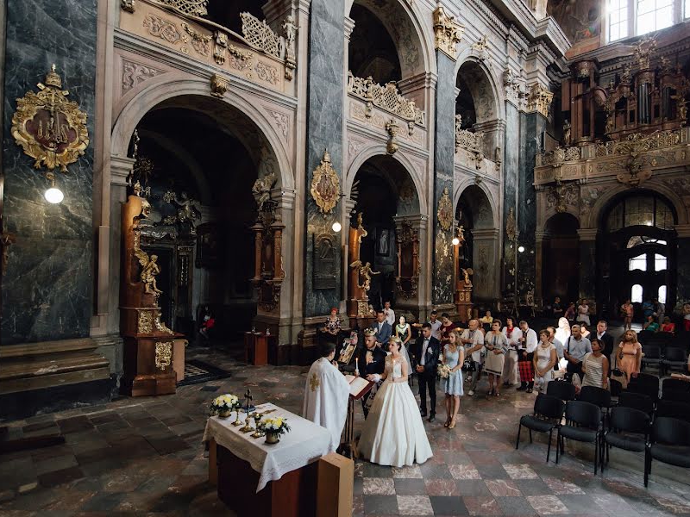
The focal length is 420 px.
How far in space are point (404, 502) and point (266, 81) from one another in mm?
8952

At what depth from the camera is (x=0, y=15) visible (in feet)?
20.5

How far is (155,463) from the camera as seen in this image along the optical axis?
4.94 meters

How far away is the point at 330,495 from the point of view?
359cm

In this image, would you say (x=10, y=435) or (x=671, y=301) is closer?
(x=10, y=435)

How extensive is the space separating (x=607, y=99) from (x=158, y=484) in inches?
895

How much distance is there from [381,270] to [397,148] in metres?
7.66

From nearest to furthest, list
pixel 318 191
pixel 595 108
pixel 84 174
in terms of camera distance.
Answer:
pixel 84 174 < pixel 318 191 < pixel 595 108

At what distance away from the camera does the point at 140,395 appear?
7292 millimetres

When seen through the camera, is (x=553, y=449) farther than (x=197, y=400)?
No

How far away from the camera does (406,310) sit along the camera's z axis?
14.4 meters

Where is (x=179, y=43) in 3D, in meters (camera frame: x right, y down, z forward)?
(-3.24, -4.23, 8.44)

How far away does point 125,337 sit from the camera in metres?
7.49

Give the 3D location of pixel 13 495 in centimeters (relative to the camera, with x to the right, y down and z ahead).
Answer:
(-321, 230, 421)

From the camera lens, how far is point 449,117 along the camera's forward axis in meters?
15.1

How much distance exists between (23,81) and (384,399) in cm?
685

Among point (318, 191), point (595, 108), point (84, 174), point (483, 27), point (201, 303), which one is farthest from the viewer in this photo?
point (595, 108)

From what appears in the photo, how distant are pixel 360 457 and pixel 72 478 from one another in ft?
10.3

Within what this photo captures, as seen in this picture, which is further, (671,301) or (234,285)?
(671,301)

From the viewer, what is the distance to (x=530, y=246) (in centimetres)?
1986

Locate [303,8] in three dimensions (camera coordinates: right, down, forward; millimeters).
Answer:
(-1015, -6122, 10414)

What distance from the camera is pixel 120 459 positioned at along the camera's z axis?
5.00 m

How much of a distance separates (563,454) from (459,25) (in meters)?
14.5
